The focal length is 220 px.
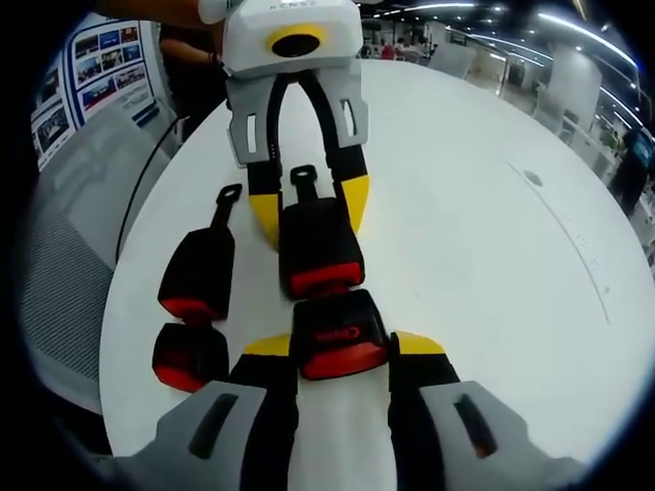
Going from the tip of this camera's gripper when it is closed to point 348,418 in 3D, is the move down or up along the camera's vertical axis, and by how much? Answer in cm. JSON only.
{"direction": "down", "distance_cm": 4.3}

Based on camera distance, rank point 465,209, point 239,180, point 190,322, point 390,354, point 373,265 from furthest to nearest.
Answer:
point 239,180 > point 465,209 > point 373,265 > point 190,322 > point 390,354

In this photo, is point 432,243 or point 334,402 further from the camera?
point 432,243

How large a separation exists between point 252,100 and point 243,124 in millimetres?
16

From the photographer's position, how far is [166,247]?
18.4cm

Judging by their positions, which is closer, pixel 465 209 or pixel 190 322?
pixel 190 322

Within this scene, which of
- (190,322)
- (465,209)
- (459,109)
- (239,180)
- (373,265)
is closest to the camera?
(190,322)

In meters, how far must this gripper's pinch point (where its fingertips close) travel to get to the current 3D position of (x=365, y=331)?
0.033

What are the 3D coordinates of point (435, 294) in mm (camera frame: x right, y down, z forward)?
(74, 38, 142)

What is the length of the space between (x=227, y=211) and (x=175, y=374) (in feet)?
0.525

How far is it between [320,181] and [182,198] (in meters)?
0.188

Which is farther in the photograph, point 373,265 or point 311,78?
point 373,265

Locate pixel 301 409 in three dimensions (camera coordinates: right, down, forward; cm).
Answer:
(-1.9, 10.1, 10.1)

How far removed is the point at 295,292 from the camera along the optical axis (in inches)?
5.01

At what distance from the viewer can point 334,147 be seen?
13.4 centimetres

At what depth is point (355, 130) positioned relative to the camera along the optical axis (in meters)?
0.132

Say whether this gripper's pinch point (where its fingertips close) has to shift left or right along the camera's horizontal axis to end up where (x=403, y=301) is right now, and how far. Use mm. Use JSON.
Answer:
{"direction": "right", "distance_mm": 45}

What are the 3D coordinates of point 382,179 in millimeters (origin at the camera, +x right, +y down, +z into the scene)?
(53, -68, 224)

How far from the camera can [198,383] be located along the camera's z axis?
0.084 m

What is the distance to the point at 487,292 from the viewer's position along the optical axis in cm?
13.8

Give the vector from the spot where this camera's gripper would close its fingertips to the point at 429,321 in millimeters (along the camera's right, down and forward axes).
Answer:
(61, -8, 5)

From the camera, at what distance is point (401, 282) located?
15.0cm

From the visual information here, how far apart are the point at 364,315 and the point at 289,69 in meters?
0.146

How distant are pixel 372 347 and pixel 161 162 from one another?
0.447m

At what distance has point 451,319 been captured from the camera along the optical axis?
0.129 meters

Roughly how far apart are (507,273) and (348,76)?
0.200 meters

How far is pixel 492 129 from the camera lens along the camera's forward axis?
34.0cm
